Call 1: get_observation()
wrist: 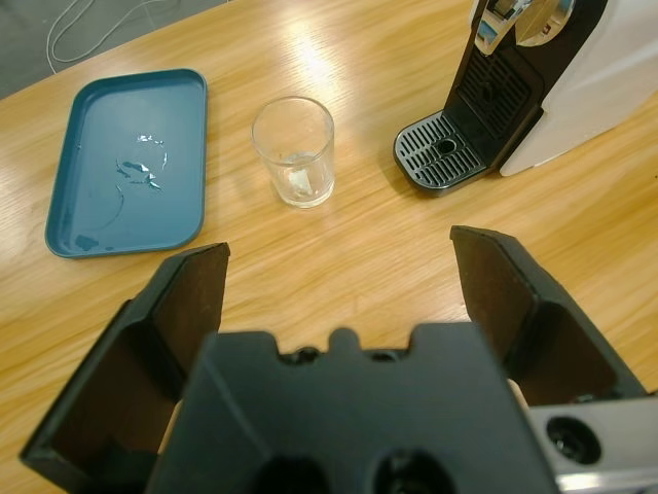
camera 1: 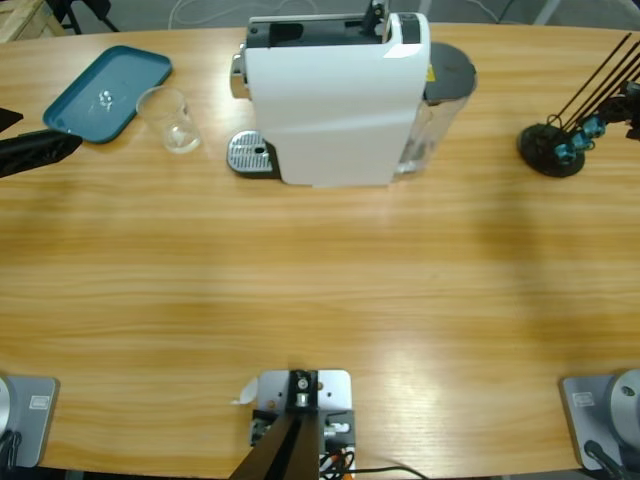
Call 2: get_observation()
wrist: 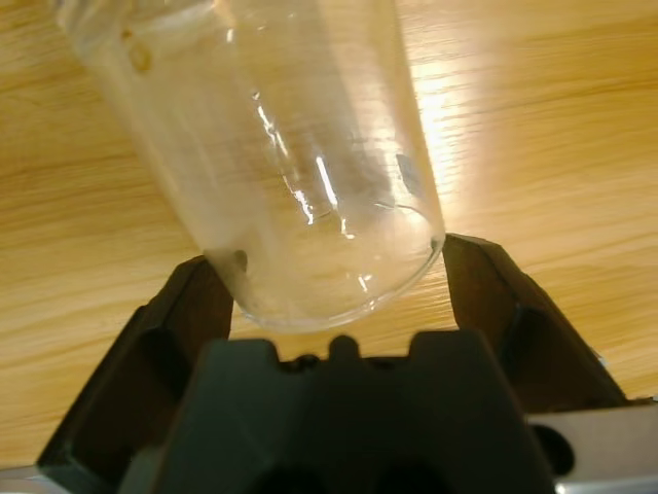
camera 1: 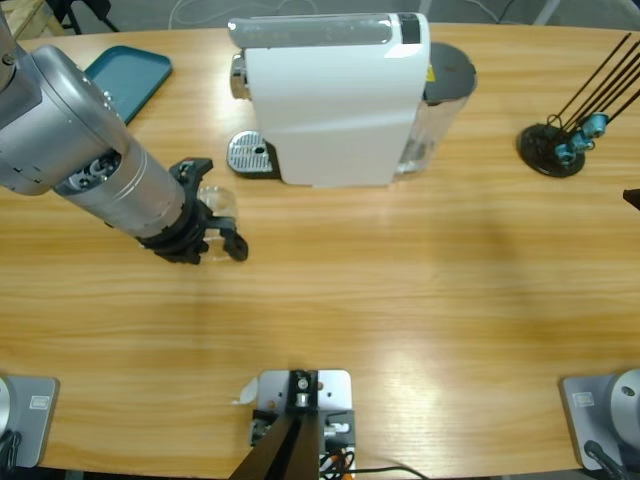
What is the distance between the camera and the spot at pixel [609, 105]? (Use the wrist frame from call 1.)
273 mm.
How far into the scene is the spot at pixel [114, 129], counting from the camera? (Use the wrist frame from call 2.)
104 mm.
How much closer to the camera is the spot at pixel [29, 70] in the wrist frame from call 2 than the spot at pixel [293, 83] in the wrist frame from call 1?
293 mm.
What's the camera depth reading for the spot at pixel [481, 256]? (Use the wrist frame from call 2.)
93 mm.
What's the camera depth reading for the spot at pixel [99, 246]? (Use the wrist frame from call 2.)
129 mm.
